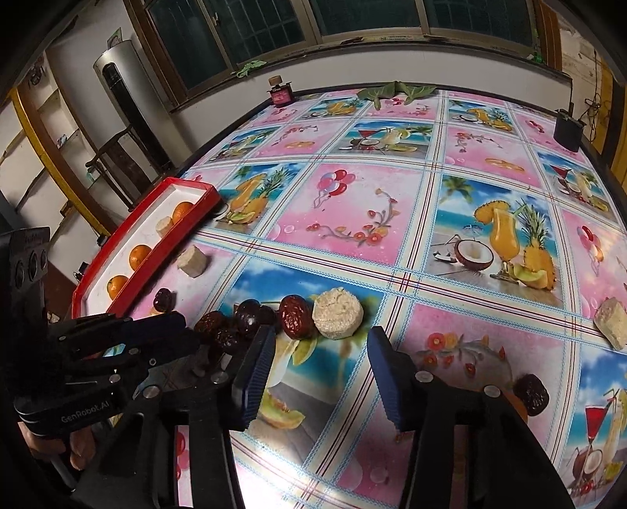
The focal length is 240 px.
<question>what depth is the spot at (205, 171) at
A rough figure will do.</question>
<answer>0.39 m</answer>
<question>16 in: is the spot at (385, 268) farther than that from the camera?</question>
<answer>no</answer>
